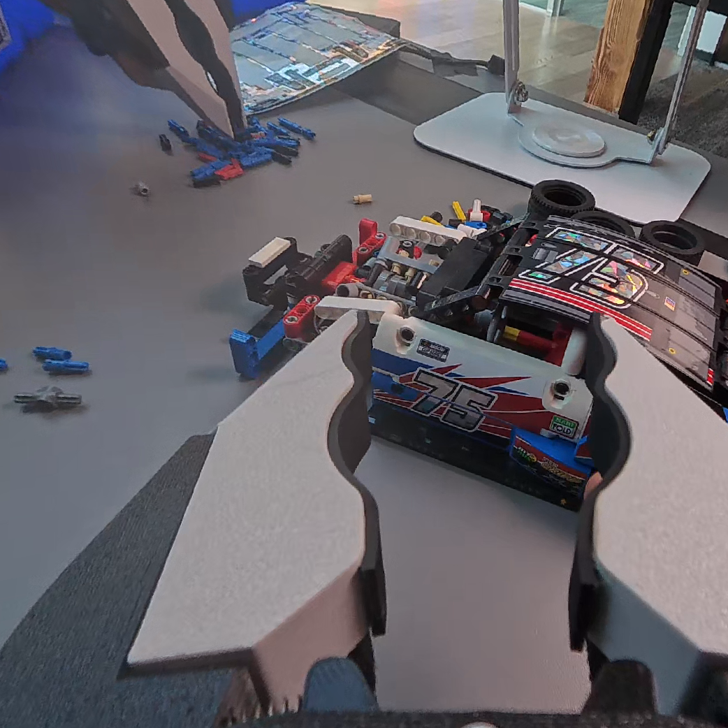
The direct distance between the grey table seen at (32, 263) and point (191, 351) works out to 11.2 cm.
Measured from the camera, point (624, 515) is 7.2 cm away.
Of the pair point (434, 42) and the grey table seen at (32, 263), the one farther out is point (434, 42).
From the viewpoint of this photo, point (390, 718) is 5.3 cm away.
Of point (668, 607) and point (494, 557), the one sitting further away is point (494, 557).
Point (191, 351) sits 28.7 cm from the camera.
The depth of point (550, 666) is 17.2 cm.
